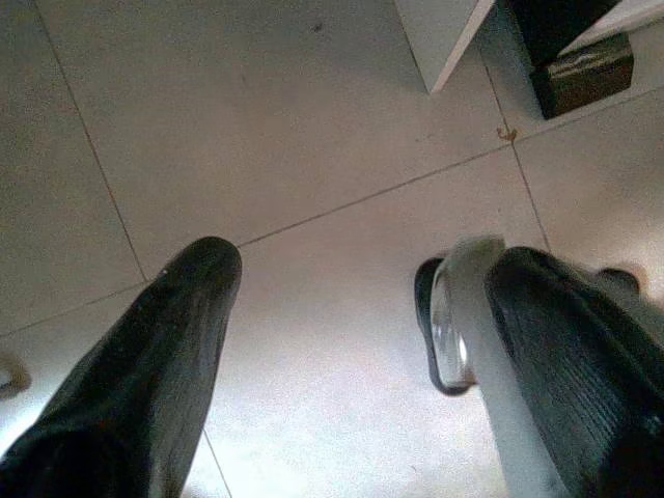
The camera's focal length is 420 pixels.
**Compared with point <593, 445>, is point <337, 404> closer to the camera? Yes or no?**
no

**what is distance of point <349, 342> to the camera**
61 cm

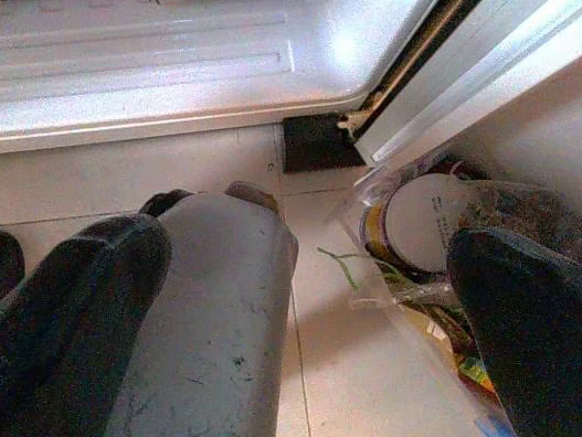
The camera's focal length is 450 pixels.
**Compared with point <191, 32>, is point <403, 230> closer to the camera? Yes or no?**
yes

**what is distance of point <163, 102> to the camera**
50 cm

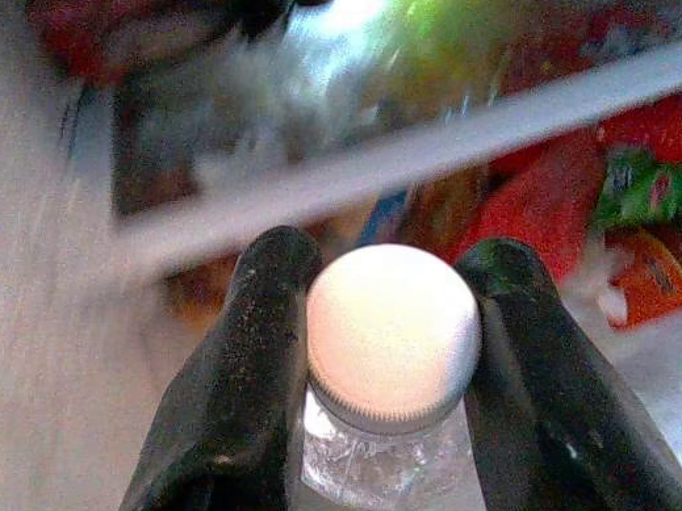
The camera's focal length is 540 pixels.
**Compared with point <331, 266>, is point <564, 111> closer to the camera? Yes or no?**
no

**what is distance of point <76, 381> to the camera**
25 cm

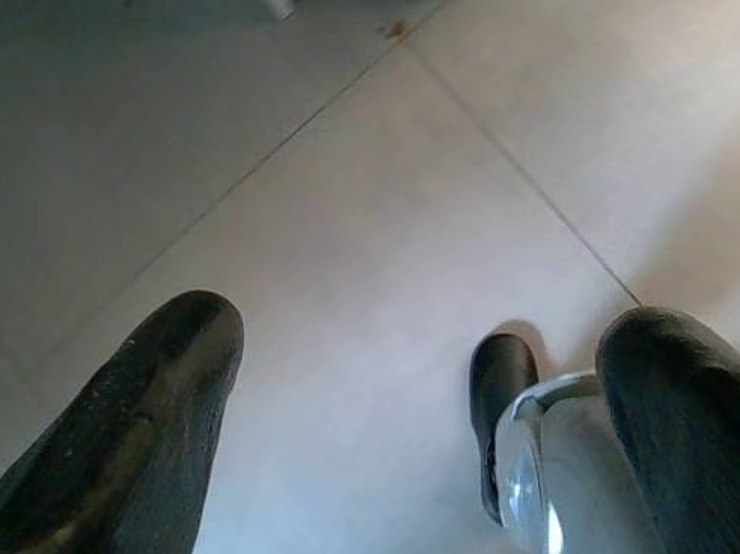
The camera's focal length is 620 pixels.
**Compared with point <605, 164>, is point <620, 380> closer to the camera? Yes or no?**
yes

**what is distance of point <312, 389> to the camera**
65 cm

